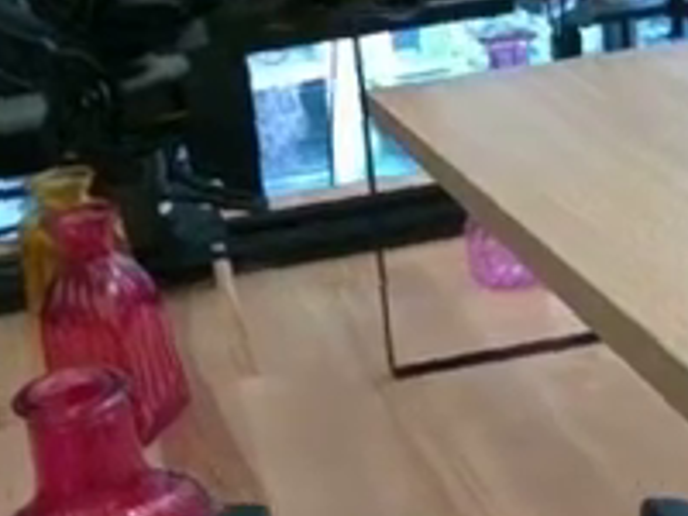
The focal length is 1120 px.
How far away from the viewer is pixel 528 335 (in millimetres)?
601

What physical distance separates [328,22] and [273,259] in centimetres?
22.2

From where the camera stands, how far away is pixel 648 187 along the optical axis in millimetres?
322

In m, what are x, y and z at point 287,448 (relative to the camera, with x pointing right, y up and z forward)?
(-0.026, -0.089, 0.511)

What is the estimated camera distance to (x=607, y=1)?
255.4cm

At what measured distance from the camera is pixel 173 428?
54.4 cm

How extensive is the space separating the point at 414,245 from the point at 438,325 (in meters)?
0.148

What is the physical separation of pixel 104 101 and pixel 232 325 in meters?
0.155

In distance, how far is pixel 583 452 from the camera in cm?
47.5

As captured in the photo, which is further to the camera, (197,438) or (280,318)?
(280,318)

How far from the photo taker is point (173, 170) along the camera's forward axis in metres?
0.829

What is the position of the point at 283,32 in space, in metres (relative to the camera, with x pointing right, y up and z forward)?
(-0.032, 0.118, 0.605)

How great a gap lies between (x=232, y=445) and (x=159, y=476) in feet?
0.738

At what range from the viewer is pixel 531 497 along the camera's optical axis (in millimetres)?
446

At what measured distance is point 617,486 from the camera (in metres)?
0.445

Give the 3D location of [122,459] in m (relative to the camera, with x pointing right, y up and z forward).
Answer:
(-0.058, -0.053, 0.288)

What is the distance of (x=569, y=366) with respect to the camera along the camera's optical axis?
0.557 metres

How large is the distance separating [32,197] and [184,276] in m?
0.178

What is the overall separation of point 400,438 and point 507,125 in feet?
0.525
